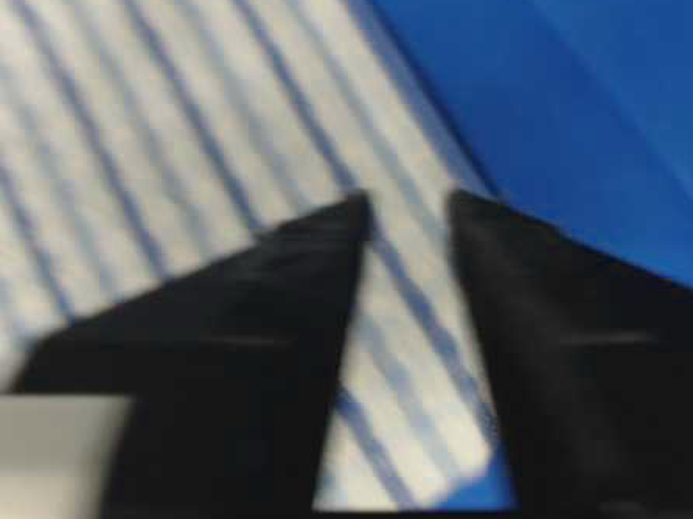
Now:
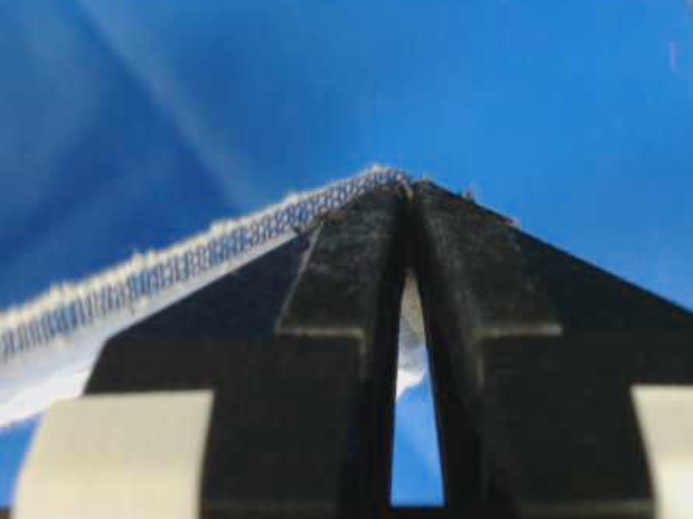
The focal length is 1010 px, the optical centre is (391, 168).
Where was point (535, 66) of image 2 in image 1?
out of view
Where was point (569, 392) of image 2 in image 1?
on the gripper
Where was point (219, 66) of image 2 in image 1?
out of view
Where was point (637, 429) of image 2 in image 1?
on the gripper
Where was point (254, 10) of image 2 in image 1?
out of view
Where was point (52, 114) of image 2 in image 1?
out of view
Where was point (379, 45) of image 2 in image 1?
out of view
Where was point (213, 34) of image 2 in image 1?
out of view
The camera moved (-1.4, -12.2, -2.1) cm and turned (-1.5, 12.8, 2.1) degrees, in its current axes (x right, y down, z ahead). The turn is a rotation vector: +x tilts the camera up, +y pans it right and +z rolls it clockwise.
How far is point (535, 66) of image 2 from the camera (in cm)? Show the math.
Same point in image 1: out of view, so can't triangulate
Depth: about 33.2 cm
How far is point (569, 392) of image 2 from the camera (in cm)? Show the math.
Same point in image 1: it moves with the camera, so can't triangulate
Depth: about 7.7 cm
